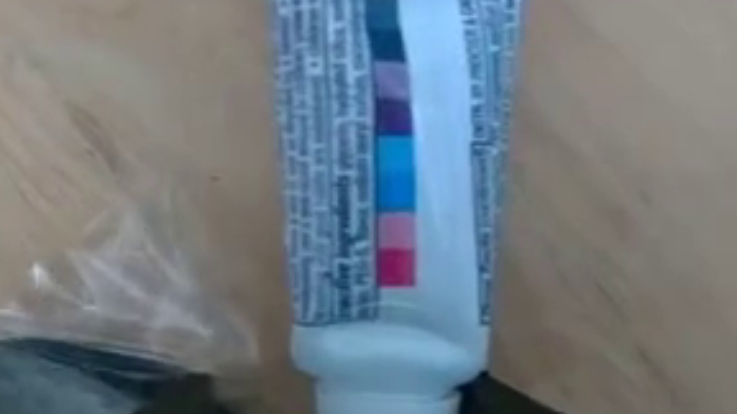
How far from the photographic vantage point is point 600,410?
0.100 m

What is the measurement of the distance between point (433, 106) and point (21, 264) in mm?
58

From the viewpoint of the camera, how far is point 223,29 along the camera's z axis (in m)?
0.101

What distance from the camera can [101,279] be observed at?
0.102 m

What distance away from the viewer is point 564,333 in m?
0.100

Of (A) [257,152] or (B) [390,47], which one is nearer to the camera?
(B) [390,47]

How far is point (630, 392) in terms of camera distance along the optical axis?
0.100m

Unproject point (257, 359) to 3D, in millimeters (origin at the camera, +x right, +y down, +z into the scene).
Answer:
(-14, 19, 100)

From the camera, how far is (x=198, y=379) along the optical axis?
9.7 cm

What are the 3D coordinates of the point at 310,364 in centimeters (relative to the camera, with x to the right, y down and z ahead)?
(-0.6, 1.6, 8.4)

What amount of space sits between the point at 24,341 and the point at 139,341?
0.052ft

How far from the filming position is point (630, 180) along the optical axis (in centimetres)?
10.0

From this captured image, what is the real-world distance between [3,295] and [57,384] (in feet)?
0.051

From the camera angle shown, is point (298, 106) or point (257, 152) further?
point (257, 152)

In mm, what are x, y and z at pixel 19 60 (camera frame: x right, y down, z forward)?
(-45, -19, 102)

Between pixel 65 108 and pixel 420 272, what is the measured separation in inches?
2.04

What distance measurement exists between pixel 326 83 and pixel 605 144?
3.7cm

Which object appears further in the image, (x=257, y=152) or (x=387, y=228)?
(x=257, y=152)

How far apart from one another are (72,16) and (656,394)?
84 millimetres

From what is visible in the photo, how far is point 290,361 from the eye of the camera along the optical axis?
0.100 metres

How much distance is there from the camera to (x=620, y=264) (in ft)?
0.328
